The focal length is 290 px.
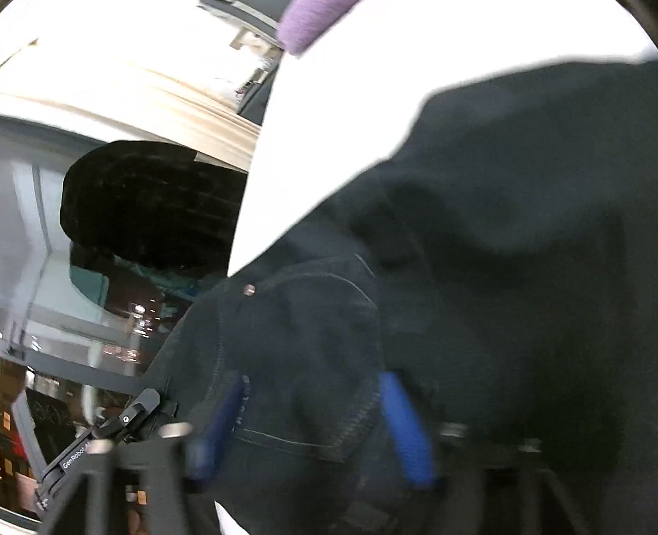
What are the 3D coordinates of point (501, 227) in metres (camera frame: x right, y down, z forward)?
(0.068, -0.017, 0.098)

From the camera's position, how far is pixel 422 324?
12.9cm

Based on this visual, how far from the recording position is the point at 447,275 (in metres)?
0.121

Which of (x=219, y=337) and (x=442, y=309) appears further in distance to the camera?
(x=219, y=337)

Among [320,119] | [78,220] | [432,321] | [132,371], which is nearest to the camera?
[432,321]

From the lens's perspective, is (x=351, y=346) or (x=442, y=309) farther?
(x=351, y=346)

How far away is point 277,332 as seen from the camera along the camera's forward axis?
0.656 feet

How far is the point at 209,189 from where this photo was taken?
99.1 centimetres

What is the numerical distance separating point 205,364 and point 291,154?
0.919 feet

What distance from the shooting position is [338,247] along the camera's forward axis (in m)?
0.188

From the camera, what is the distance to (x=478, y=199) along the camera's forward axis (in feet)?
0.340

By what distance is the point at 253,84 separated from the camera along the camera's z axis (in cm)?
139.7

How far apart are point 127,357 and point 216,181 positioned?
948 mm

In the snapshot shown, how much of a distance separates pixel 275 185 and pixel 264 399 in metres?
0.269

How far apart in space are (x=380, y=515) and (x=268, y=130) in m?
0.590

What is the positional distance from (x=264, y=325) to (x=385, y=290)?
0.106 m

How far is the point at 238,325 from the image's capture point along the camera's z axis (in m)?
0.232

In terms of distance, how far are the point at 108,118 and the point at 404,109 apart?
1.624 m

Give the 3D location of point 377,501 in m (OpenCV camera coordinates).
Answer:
(0.025, 0.110, 0.101)

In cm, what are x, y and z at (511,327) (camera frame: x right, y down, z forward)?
(7.3, 2.2, 9.5)

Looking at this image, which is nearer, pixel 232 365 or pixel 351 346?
pixel 351 346

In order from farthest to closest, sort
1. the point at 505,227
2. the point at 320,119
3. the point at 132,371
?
the point at 132,371, the point at 320,119, the point at 505,227

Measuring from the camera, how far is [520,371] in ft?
0.286
